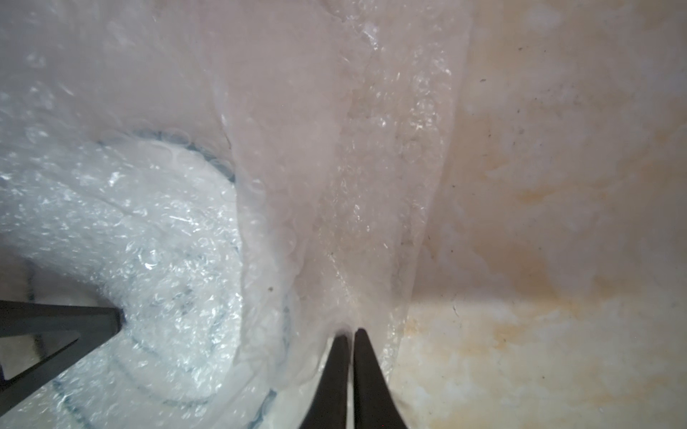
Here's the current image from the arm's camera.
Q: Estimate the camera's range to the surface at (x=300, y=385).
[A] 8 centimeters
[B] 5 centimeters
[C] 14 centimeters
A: C
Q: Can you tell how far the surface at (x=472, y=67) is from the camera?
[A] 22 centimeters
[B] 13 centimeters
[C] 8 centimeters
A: B
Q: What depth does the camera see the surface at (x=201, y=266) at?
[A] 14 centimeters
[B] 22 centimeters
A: A
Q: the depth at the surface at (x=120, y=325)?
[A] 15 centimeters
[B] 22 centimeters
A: A
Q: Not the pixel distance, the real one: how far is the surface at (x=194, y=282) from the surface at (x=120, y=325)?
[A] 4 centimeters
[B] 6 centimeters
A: B
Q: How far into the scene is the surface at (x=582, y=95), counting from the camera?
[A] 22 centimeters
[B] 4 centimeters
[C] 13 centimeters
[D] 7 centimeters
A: C
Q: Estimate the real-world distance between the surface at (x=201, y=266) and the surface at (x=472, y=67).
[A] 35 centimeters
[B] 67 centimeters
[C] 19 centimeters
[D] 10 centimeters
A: C
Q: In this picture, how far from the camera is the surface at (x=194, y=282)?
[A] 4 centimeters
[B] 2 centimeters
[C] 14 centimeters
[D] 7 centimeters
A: C
